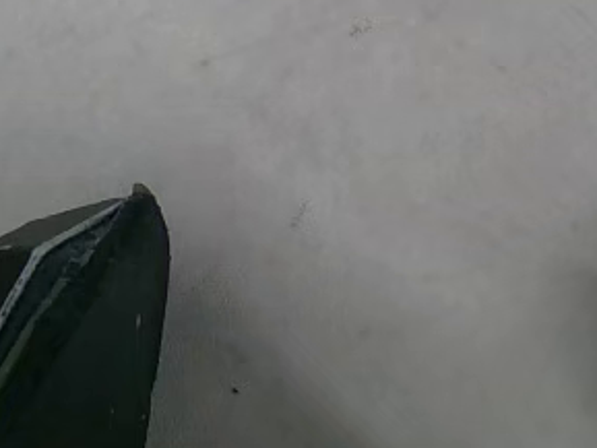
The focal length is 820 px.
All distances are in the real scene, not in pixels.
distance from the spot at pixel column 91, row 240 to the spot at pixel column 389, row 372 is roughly 4.2 cm
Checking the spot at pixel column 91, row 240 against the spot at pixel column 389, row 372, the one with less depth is the spot at pixel column 91, row 240.
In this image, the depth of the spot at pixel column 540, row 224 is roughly 11.4 cm.
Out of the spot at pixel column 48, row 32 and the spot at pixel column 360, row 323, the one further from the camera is the spot at pixel column 48, row 32.
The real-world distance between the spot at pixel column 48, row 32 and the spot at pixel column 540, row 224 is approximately 8.0 cm.
